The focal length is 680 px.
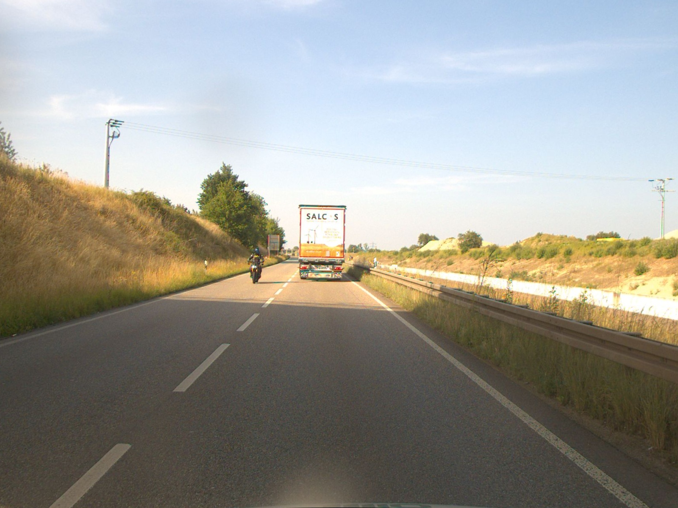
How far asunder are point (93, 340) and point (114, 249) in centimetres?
2451

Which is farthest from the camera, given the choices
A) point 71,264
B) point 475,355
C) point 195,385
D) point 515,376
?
point 71,264

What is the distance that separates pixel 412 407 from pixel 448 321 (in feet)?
22.9

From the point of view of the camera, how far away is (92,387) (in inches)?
307

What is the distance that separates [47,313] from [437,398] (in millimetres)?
10253

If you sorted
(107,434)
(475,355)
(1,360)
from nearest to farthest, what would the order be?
1. (107,434)
2. (1,360)
3. (475,355)

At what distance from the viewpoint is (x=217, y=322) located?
15.2 m

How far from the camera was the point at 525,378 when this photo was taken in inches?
341

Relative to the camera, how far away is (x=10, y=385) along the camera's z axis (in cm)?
793

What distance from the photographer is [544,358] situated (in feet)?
27.7

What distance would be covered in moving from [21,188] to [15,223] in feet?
18.9

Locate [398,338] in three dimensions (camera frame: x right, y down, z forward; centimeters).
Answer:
(110, 151, 1273)

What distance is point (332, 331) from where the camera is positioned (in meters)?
13.8

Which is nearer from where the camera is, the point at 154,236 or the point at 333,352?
the point at 333,352

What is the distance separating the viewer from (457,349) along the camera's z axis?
11358 millimetres

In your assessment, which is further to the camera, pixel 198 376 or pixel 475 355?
pixel 475 355

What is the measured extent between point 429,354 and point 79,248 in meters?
23.3

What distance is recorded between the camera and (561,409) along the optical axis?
6.98 m

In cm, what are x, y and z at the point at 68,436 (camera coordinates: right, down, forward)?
(-224, 145, 570)

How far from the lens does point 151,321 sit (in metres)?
15.5

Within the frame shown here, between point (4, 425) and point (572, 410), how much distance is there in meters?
5.42

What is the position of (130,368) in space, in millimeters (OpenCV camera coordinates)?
(-2781, 1458, 9152)
